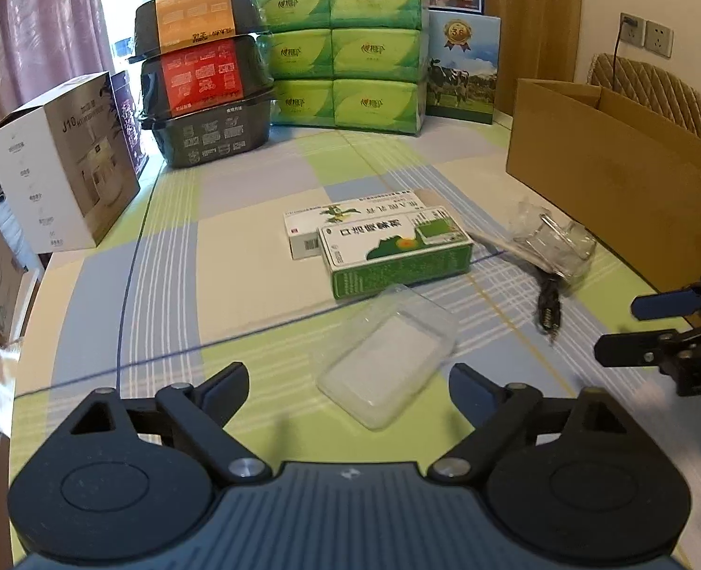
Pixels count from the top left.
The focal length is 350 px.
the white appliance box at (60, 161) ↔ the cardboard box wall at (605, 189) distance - 55 centimeters.
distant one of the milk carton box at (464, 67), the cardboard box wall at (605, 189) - The milk carton box.
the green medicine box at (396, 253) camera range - 25 centimeters.
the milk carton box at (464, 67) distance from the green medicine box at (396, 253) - 44 centimeters.
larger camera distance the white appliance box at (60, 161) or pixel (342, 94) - Pixel (342, 94).
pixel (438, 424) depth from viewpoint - 19 centimeters.
